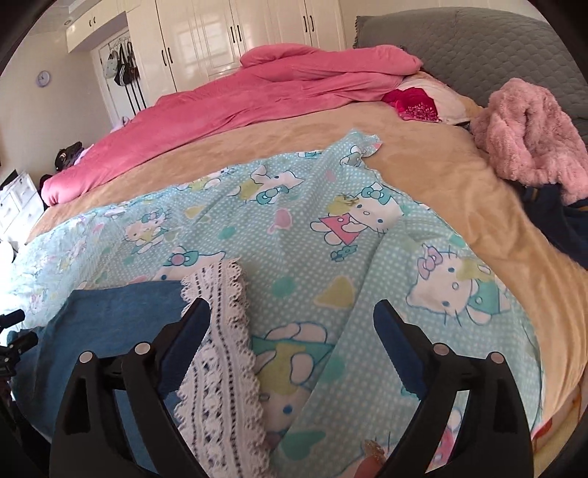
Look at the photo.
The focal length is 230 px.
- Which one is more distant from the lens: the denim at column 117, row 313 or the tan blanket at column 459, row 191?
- Comparing the tan blanket at column 459, row 191 and the denim at column 117, row 313, the more distant object is the tan blanket.
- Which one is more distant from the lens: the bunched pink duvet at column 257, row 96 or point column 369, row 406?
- Comparing point column 369, row 406 and the bunched pink duvet at column 257, row 96, the more distant object is the bunched pink duvet at column 257, row 96.
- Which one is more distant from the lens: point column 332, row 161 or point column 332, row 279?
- Comparing point column 332, row 279 and point column 332, row 161, the more distant object is point column 332, row 161.
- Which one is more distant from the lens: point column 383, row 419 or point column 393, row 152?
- Comparing point column 393, row 152 and point column 383, row 419, the more distant object is point column 393, row 152.
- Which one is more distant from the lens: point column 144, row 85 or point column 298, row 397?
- Comparing point column 298, row 397 and point column 144, row 85, the more distant object is point column 144, row 85.
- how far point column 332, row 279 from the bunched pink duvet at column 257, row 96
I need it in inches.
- The direct distance between point column 332, row 279 and the bunched pink duvet at column 257, row 96 works out to 28.7 in.
